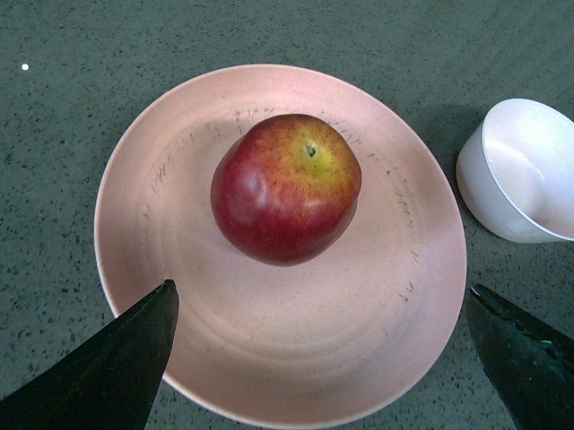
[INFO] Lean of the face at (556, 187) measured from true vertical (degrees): 28 deg
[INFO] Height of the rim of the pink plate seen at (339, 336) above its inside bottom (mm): 26 mm
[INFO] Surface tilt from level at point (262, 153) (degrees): 15 deg
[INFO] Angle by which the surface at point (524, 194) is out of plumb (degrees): 87 deg
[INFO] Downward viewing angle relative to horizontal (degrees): 61 deg
